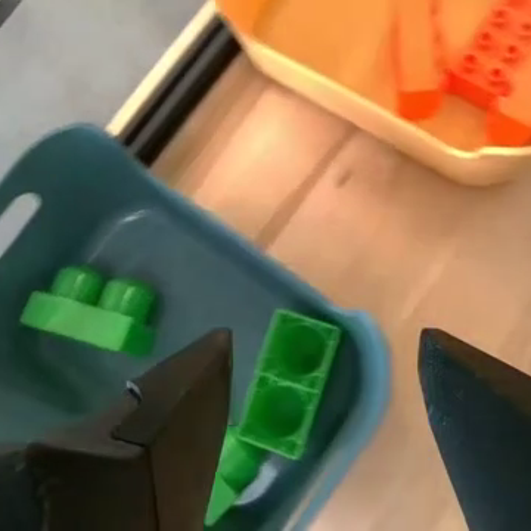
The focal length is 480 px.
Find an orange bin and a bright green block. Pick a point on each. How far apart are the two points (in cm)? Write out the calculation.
Orange bin: at (317, 43), depth ≈ 29.9 cm
Bright green block: at (301, 344), depth ≈ 24.0 cm
Difference in the image plane ≈ 18.0 cm
Depth difference = 29.9 - 24.0 = 5.9 cm
Total distance = √(difference in the image plane² + depth difference²) = √(18.0² + 5.9²) = 18.9 cm
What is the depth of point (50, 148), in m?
0.236
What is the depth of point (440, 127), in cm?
27.6
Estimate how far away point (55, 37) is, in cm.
134.6
